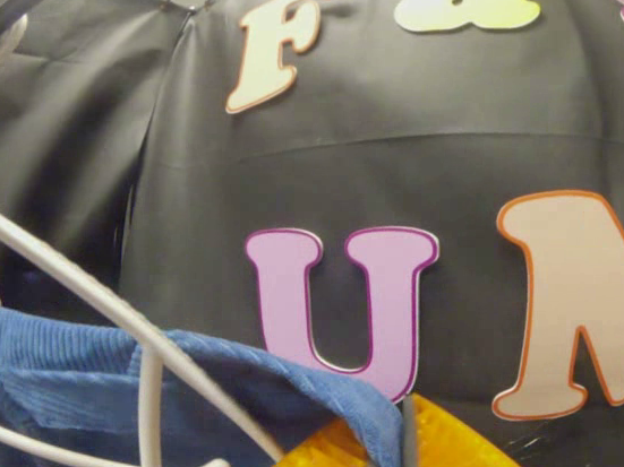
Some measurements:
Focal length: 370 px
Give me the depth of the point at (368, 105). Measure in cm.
46.9 cm

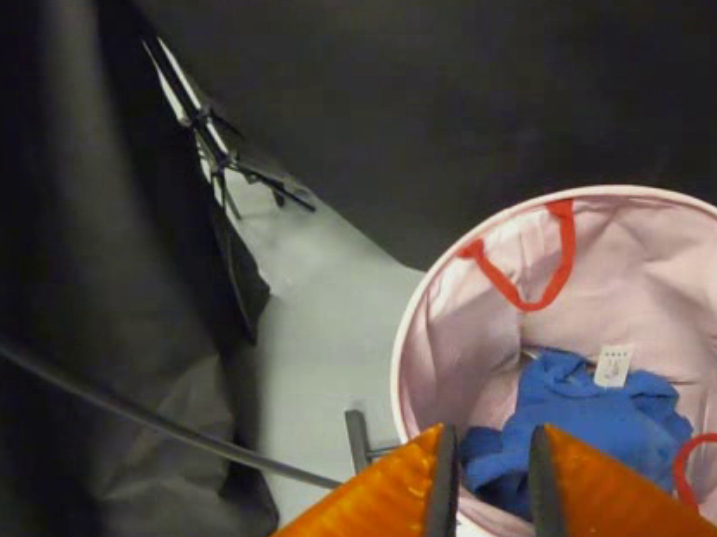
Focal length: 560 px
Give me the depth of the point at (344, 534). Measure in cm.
10.2 cm

